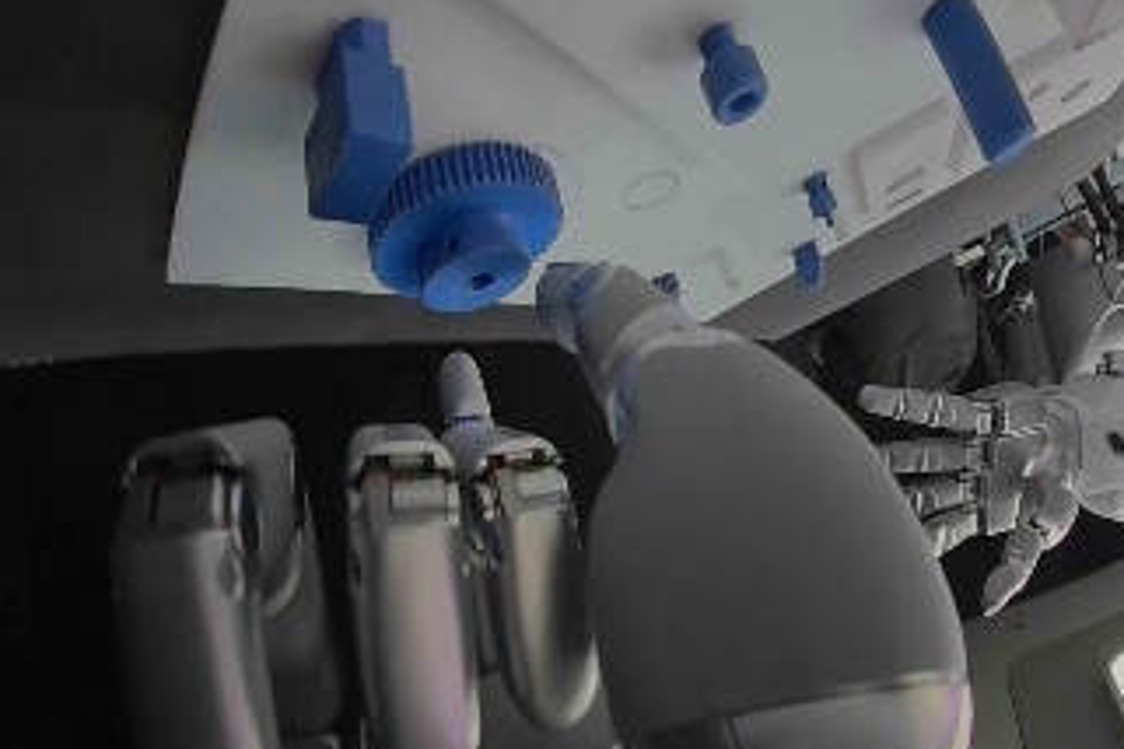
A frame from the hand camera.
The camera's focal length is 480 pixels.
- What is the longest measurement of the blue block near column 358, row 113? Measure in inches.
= 1.2
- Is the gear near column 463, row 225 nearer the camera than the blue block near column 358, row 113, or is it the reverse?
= blue block
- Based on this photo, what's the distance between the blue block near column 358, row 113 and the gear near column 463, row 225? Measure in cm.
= 5.7
